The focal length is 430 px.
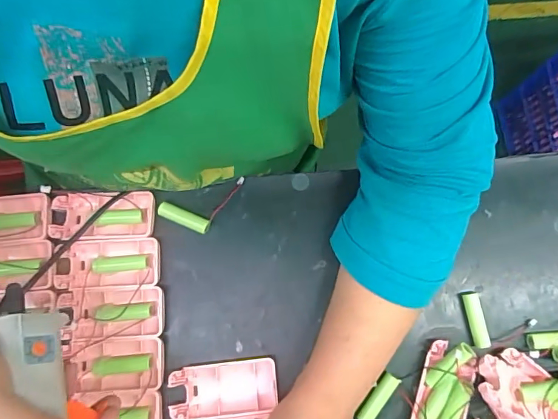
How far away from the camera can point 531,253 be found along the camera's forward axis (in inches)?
15.83

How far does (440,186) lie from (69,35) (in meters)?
0.262

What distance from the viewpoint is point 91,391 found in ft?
1.271

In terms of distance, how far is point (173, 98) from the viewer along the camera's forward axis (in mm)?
267

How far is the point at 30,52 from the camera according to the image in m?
0.249

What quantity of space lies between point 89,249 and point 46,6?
0.818ft

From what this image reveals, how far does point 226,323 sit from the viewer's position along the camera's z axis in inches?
16.03

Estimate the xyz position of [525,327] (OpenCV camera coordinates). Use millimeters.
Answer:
(233, 111, 391)

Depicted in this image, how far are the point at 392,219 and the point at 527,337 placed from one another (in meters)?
0.187

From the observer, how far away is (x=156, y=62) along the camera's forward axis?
0.272m

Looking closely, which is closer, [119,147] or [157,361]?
[119,147]

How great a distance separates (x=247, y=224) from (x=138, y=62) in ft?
0.637

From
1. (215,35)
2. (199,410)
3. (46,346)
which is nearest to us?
(215,35)

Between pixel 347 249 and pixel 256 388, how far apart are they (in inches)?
6.00

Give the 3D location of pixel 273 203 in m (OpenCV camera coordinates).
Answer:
(-0.005, -0.006, 0.421)

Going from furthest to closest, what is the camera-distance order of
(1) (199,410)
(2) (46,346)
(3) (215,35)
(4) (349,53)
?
1. (1) (199,410)
2. (2) (46,346)
3. (4) (349,53)
4. (3) (215,35)

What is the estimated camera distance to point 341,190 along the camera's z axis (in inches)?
16.71

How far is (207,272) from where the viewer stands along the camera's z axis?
0.418m

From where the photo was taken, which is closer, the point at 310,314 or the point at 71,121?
the point at 71,121

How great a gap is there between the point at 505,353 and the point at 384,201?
190mm

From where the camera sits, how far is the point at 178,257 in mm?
419

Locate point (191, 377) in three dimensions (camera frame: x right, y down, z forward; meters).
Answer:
(-0.079, 0.153, 0.396)

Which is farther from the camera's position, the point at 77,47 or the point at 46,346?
the point at 46,346
